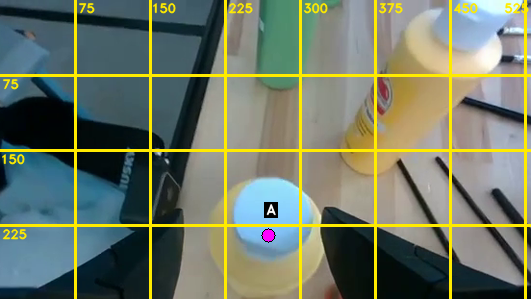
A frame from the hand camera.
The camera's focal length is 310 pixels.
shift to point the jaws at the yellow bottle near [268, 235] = right 2 mm, down 1 mm
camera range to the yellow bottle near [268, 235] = 104 mm
